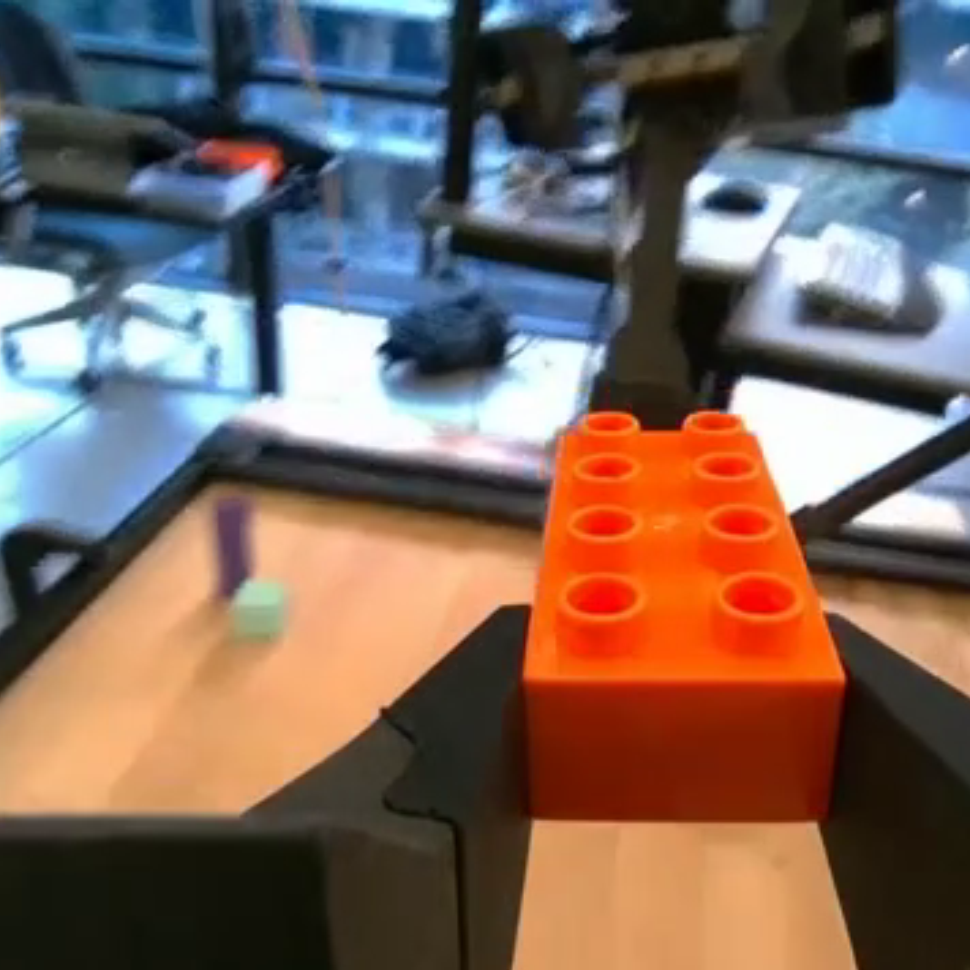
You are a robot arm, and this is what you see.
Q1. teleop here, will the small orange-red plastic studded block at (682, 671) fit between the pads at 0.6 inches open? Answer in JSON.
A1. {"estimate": false}

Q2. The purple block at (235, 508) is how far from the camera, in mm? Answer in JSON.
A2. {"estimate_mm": 621}

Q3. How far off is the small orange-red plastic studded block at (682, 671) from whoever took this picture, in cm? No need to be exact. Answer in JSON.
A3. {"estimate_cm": 9}

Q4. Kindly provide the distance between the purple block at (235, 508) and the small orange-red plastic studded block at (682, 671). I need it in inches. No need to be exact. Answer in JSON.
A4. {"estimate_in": 23}

